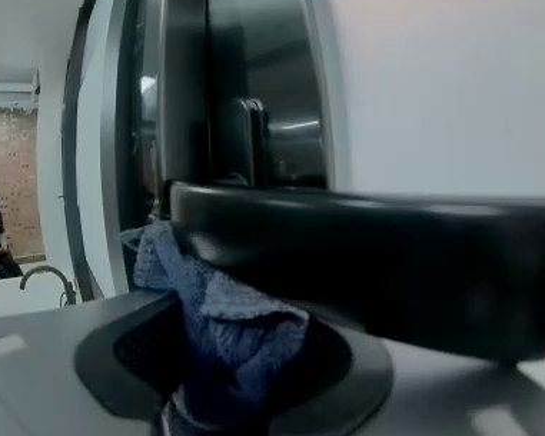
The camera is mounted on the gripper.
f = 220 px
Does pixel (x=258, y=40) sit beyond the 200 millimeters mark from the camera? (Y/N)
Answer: N
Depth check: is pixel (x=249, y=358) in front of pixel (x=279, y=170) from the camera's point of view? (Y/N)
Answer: Y
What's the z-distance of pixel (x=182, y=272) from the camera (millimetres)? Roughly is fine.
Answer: 90 millimeters
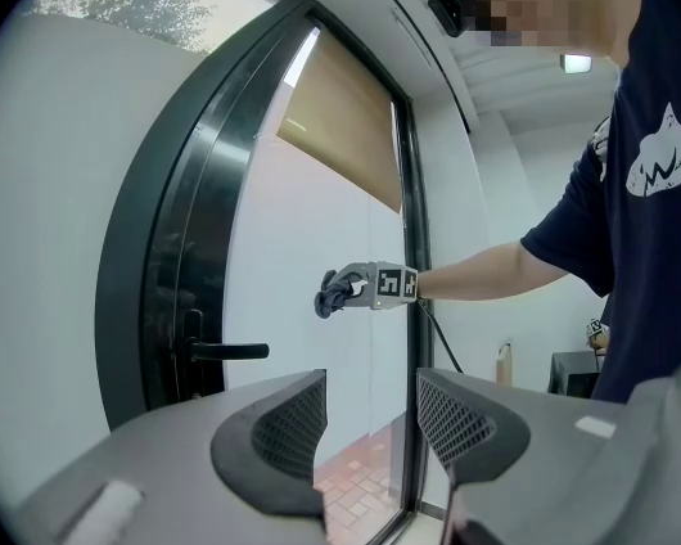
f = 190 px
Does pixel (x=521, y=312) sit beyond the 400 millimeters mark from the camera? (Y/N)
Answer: Y
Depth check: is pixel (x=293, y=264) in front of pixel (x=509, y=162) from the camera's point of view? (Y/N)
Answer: Y
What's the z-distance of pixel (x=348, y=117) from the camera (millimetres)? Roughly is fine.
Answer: 604 millimeters
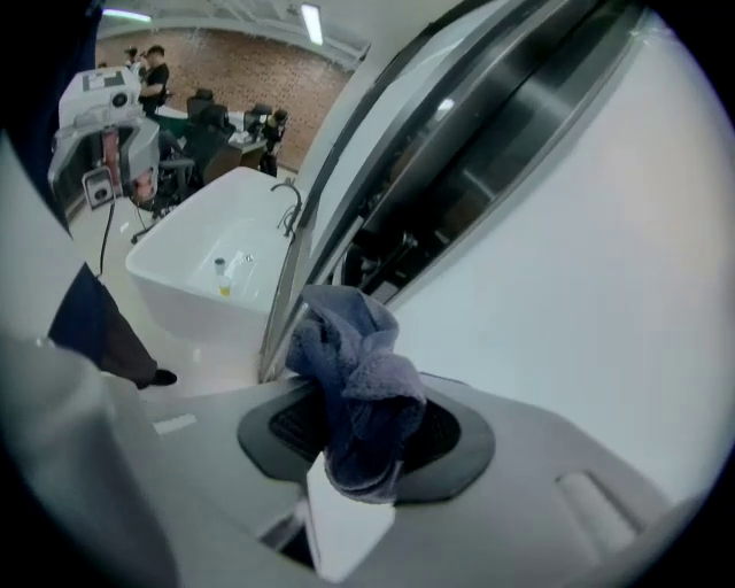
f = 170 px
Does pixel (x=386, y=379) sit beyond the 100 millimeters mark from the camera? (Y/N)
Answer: N
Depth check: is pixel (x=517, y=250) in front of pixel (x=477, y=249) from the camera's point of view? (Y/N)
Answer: Y
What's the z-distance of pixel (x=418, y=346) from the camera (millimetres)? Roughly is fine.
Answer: 147 millimeters
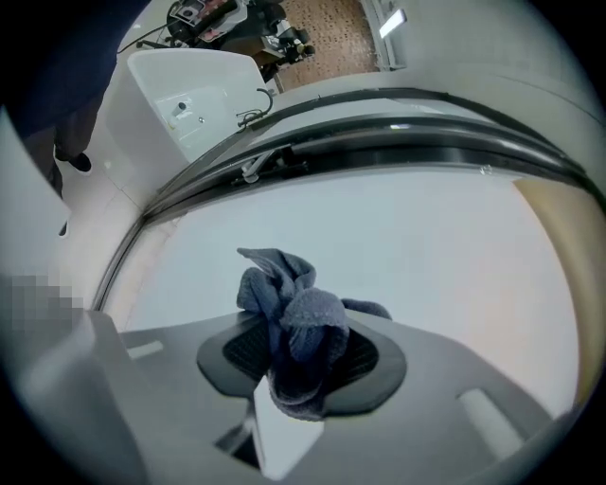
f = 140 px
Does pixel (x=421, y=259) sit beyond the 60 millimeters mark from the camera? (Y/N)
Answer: Y
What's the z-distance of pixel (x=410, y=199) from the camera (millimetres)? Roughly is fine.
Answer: 164 millimeters
